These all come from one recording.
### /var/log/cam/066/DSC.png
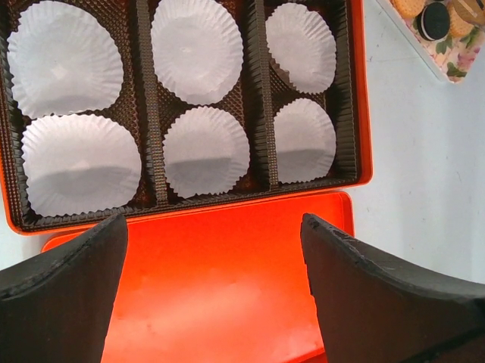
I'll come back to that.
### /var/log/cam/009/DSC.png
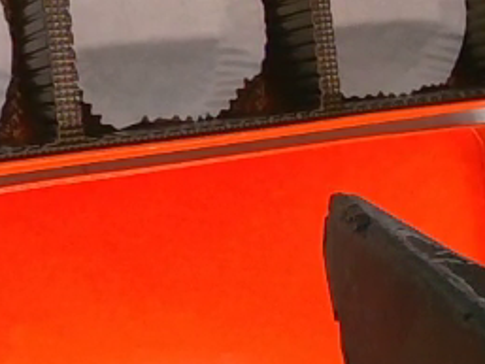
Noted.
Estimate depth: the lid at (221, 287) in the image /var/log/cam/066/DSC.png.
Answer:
13.0in
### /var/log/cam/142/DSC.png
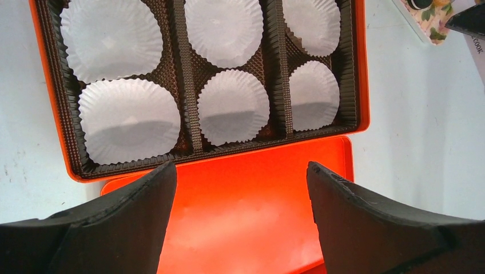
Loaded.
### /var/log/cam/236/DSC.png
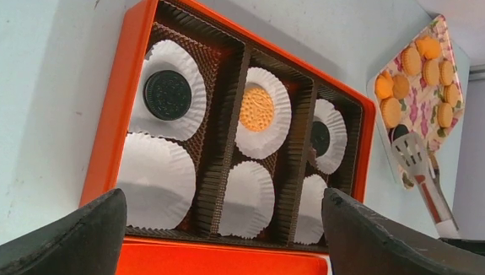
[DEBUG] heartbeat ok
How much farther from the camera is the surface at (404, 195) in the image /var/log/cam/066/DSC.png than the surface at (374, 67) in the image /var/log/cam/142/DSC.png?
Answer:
2.8in
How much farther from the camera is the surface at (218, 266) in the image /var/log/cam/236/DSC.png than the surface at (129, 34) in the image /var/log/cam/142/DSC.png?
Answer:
5.4in
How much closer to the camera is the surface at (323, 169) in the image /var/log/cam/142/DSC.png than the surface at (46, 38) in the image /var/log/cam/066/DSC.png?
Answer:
4.8in
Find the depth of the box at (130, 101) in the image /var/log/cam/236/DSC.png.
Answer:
10.4in
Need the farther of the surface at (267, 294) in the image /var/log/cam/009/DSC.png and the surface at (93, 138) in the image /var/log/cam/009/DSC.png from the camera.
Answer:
The surface at (267, 294) in the image /var/log/cam/009/DSC.png
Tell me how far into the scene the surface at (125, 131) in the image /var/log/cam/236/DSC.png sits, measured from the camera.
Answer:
10.3in
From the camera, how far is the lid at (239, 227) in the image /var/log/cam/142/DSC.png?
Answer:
12.3in
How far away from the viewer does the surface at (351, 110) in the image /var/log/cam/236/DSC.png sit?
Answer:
19.0in
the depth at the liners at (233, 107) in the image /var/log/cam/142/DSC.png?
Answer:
11.3in
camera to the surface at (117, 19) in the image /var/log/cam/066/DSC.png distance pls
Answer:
10.6in
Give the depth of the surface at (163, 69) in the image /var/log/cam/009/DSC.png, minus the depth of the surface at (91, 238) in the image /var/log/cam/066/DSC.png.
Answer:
8.3in
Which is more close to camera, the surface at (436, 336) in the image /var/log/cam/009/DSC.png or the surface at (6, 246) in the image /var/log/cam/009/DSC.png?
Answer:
The surface at (436, 336) in the image /var/log/cam/009/DSC.png
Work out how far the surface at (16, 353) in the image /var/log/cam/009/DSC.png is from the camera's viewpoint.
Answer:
11.8in
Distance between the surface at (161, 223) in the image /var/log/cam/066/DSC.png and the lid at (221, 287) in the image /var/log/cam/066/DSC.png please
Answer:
3.6in
